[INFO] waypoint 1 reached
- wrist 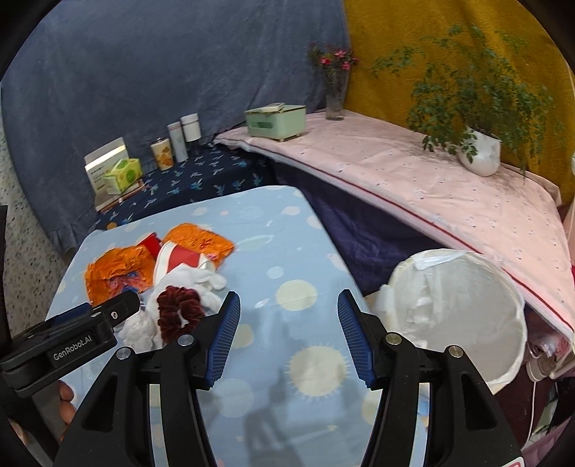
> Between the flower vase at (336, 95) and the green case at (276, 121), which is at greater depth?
the flower vase
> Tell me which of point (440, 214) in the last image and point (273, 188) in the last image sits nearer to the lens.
point (440, 214) in the last image
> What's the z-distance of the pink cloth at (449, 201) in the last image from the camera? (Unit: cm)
roughly 37.7 centimeters
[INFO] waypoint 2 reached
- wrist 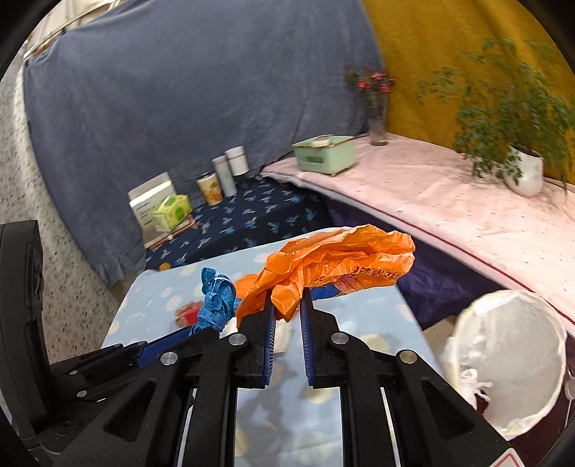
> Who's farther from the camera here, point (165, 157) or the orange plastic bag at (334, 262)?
point (165, 157)
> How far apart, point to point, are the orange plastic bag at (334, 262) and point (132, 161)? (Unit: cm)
roughly 98.7 centimeters
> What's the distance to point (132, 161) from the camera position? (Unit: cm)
roughly 73.2 centimeters
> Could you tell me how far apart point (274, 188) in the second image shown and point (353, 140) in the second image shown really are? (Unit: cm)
roughly 40.5 centimeters
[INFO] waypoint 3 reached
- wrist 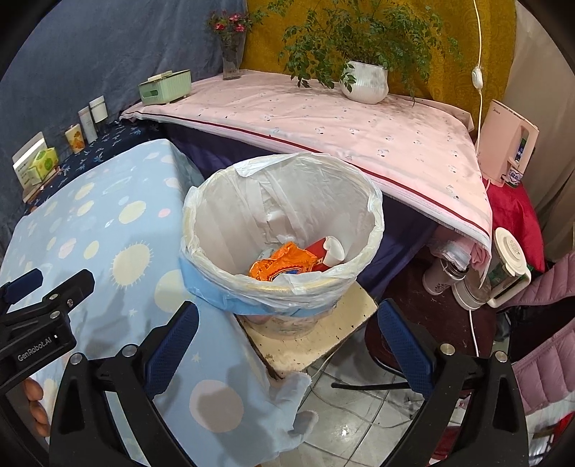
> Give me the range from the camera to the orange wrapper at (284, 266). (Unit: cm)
roughly 36.6 centimeters
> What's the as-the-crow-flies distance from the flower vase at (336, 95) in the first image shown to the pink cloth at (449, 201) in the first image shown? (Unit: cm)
roughly 87.8 centimeters
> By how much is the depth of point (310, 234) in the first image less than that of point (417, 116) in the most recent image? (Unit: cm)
15.6 centimeters
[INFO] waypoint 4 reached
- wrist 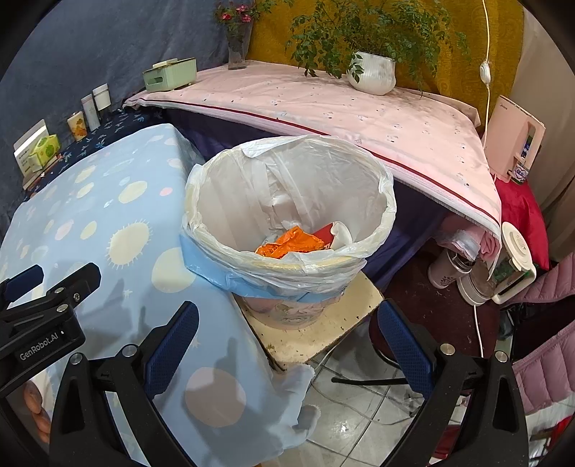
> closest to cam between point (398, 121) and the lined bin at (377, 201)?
the lined bin at (377, 201)
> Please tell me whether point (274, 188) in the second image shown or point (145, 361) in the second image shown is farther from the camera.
point (274, 188) in the second image shown
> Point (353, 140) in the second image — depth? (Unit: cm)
roughly 70.0 centimeters
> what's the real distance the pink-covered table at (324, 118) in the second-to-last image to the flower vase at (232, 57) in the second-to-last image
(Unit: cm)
roughly 88.5 centimeters
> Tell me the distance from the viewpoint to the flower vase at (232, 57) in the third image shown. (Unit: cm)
roughly 84.1 centimeters
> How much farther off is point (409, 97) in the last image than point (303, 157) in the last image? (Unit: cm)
roughly 25.0 centimeters
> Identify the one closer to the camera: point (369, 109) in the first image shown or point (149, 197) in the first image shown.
point (149, 197) in the first image shown
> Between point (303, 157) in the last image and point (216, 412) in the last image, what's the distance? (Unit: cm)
roughly 35.2 centimeters
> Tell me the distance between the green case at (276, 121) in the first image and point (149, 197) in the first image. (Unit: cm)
roughly 50.2 centimeters
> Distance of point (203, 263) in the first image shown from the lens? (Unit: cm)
roughly 29.5 centimeters
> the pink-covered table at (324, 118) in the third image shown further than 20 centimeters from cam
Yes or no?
yes
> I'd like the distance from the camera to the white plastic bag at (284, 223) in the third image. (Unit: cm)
roughly 43.1 centimeters
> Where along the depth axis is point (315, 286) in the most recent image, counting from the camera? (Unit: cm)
roughly 20.4 centimeters
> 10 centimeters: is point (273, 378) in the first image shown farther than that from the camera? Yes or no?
yes
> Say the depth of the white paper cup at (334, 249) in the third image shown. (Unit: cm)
roughly 35.9 centimeters
